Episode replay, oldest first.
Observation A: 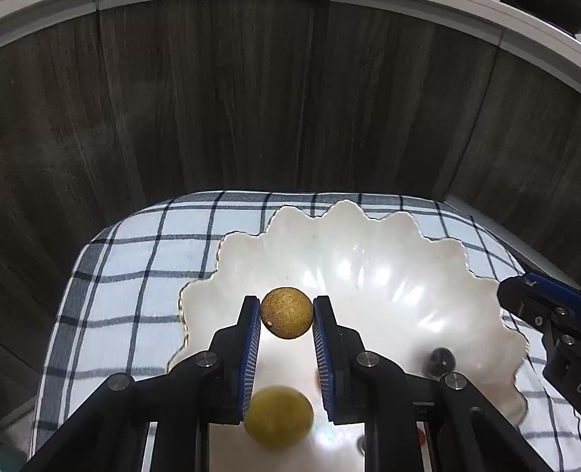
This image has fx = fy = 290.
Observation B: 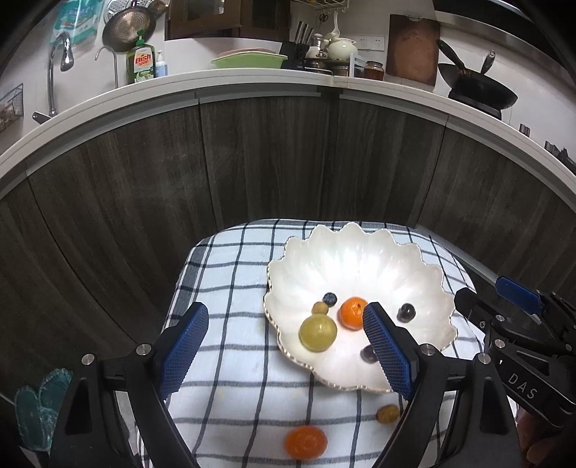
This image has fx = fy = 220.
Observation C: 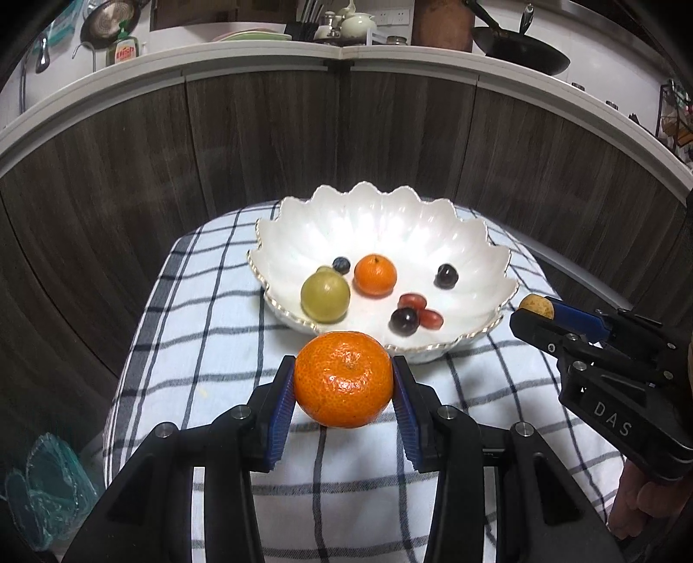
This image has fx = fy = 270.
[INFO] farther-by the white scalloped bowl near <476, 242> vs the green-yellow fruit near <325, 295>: 69 mm
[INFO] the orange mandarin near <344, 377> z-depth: 98 mm
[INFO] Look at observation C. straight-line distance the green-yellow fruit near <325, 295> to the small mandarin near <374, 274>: 64 mm
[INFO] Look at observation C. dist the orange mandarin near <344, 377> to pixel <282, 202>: 269 mm
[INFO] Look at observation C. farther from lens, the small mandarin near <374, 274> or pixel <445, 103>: pixel <445, 103>
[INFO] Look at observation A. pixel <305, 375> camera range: 222 mm
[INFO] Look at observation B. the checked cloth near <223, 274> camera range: 369 mm
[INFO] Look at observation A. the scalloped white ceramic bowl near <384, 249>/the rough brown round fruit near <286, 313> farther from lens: the scalloped white ceramic bowl
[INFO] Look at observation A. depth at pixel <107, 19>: 243 mm
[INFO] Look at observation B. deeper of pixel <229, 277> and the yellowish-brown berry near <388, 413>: pixel <229, 277>
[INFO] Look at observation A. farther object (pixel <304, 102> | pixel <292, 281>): pixel <304, 102>
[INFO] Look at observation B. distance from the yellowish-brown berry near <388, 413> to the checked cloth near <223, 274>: 329 mm
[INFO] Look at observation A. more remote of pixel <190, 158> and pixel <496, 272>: pixel <190, 158>
